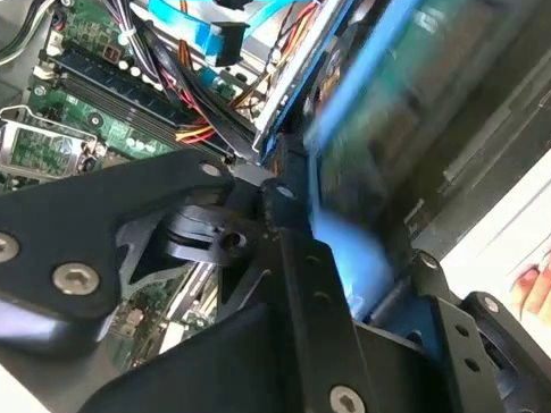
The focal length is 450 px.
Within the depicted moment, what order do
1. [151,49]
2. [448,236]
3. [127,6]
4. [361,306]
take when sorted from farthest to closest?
[151,49] > [127,6] > [448,236] > [361,306]

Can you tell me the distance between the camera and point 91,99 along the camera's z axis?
0.337 metres

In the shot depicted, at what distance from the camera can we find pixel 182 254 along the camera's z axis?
0.337ft

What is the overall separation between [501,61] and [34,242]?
0.170 meters

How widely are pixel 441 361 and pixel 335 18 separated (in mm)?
145

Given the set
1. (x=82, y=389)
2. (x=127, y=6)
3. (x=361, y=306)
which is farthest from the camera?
(x=127, y=6)

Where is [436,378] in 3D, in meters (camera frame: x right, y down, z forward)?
(0.029, 0.031, 0.080)

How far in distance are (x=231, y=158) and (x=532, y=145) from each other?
22.0 centimetres

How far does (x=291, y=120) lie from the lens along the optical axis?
0.668 ft

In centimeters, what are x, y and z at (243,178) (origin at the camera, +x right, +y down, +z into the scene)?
(-0.8, -0.7, 11.9)

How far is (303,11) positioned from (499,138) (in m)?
0.130

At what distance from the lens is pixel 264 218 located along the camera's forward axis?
0.110 meters

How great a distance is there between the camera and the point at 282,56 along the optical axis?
261 mm

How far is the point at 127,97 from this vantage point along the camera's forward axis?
1.064ft

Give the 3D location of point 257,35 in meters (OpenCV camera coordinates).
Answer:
(-0.013, -0.123, 0.326)

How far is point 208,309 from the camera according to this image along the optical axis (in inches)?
16.93

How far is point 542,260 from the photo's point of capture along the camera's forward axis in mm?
410

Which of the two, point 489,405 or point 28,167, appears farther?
point 28,167

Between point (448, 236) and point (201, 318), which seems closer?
point (448, 236)

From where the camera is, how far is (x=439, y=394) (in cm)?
7.6

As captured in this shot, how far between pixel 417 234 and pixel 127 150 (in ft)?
0.823

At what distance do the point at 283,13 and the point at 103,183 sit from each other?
0.261 meters

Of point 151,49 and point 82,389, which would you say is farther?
point 151,49
